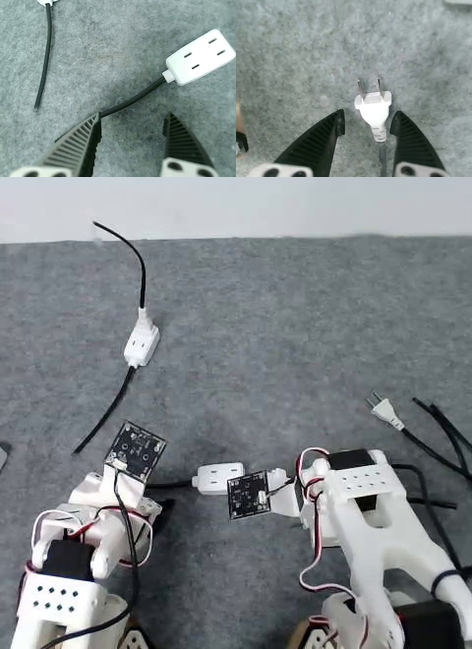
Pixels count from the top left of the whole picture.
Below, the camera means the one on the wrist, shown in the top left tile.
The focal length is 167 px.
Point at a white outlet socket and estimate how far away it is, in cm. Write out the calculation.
Position in the image: (200, 54)
Opposite edges: (191, 41), (209, 72)
Size in the image = √((209 - 191)² + (72 - 41)²) = 36 px
True size ≈ 2.8 cm
Depth = focal length × true size / size in the image = 167 × 2.8 / 36 = 13.0 cm
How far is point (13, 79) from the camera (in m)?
0.176
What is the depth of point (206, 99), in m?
0.146
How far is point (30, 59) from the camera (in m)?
0.173
